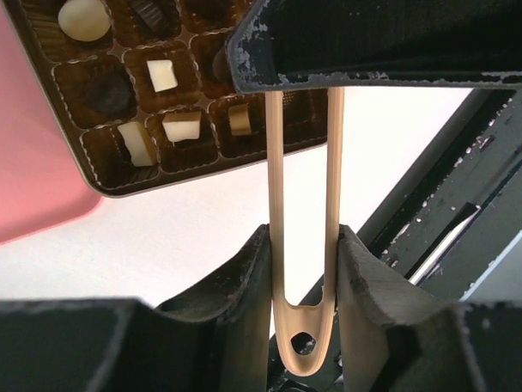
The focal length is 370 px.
Query: How far forward along the gripper's axis does the pink tray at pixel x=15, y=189 sit relative to the gripper's fingertips?
Result: Roughly 10.2 centimeters.
Query: Please say if the pink tray is on the left or right of the tool.
Result: For the pink tray, it's left.
Query: From the wrist camera view, is the brown chocolate at pixel x=215, y=1 on the gripper's left side? True or false?
Result: True.
Query: How far forward is the brown chocolate at pixel x=215, y=1, measured from the fingertips along where the gripper points?
Result: 16.6 centimeters forward.
